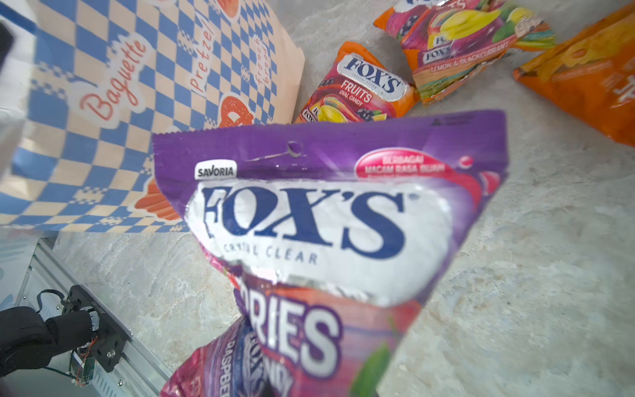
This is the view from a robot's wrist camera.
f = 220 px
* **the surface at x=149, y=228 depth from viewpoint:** 0.175 m.
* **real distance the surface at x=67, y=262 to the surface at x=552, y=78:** 0.889 m.
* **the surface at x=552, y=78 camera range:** 0.223 m.
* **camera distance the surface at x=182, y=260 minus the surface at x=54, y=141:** 0.298 m.
